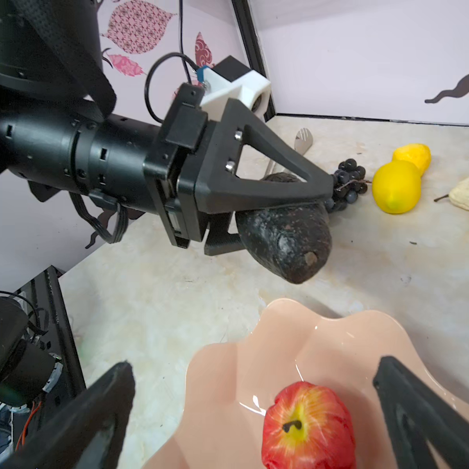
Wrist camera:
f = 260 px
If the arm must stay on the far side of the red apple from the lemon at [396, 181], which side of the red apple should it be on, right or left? left
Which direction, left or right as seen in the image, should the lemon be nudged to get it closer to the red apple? left
